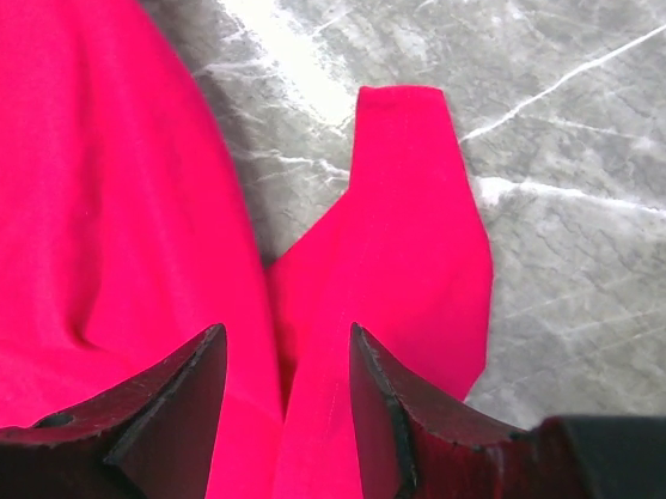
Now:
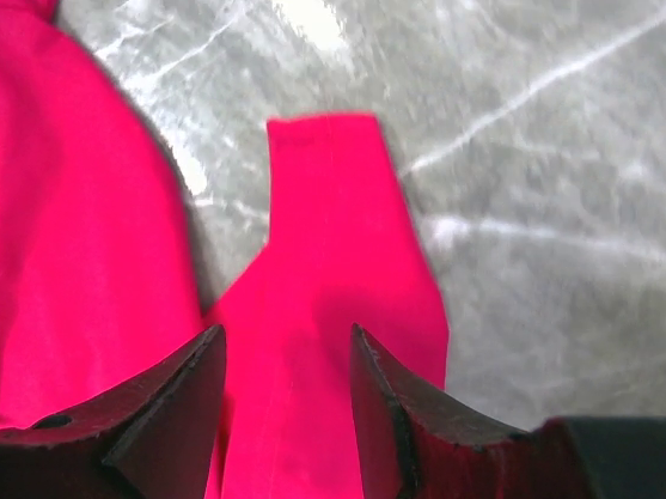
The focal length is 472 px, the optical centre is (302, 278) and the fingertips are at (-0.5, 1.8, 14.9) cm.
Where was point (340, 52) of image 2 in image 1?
[416, 45]
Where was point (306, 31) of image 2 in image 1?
[392, 29]
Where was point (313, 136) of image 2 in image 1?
[395, 102]
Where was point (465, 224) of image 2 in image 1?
[509, 183]
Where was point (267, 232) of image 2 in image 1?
[345, 186]
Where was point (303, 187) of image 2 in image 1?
[381, 146]
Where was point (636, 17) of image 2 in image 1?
[642, 28]
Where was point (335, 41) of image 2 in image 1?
[413, 37]
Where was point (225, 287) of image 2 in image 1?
[301, 235]
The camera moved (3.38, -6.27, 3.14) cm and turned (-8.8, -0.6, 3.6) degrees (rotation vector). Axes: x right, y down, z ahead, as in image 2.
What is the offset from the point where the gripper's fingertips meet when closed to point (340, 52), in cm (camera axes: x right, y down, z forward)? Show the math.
In image 1: (416, 45)
Lens distortion: small
Without the rotation = (416, 45) rotated by (8.8, 0.6, -3.6) degrees = (414, -62)
Shift in y = -62 − 52 = -114 px
Pixels from centre = -62 − 278 = -340 px
Depth = (focal length × move down − pixels from centre × move ahead) ÷ shift = (472 × (-6.27) − (-340) × 3.14) ÷ (-114) = (-2959.44 − (-1067.6)) ÷ (-114) = -1891.84 ÷ (-114) = 16.6 cm
Right of the camera = (x − centre x) × depth ÷ focal length = (340 − 302) × 16.6 ÷ 472 = 1.3 cm
Down from the camera = (y − centre y) × depth ÷ focal length = (52 − 278) × 16.6 ÷ 472 = -7.9 cm
Offset = (right, down, depth) − fingertips = (1.3, -7.9, 16.6) − (-0.5, 1.8, 14.9) = (1.8, -9.7, 1.7) cm
Would the fingertips close on that exact spot? no
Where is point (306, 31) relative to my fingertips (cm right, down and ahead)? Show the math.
In image 1: (392, 29)
Lens distortion: small
Without the rotation = (392, 29) rotated by (8.8, 0.6, -3.6) degrees = (387, -79)
Shift in y = -79 − 31 = -110 px
Pixels from centre = -79 − 278 = -357 px
Depth = (focal length × move down − pixels from centre × move ahead) ÷ shift = (472 × (-6.27) − (-357) × 3.14) ÷ (-110) = (-2959.44 − (-1120.98)) ÷ (-110) = -1838.46 ÷ (-110) = 16.7 cm
Right of the camera = (x − centre x) × depth ÷ focal length = (306 − 302) × 16.7 ÷ 472 = 0.1 cm
Down from the camera = (y − centre y) × depth ÷ focal length = (31 − 278) × 16.7 ÷ 472 = -8.7 cm
Offset = (right, down, depth) − fingertips = (0.1, -8.7, 16.7) − (-0.5, 1.8, 14.9) = (0.6, -10.5, 1.8) cm
Would the fingertips close on that exact spot? no
